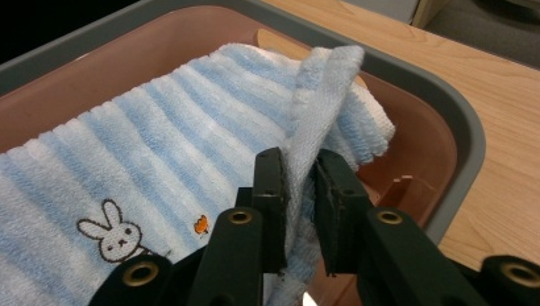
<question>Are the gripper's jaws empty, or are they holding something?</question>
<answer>Holding a pinched fold of towel</answer>
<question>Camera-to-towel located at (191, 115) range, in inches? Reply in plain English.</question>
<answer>Its depth is about 6.5 in.</answer>
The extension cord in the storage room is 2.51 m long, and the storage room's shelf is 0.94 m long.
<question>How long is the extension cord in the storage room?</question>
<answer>The extension cord is 2.51 m long.</answer>
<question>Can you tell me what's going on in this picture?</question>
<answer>A black gripper is pinching a blue and white striped towel with a bunny design, which lies in a brown container with a grey rim.</answer>
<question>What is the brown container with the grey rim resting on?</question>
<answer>It is resting on a light wood-patterned surface.</answer>
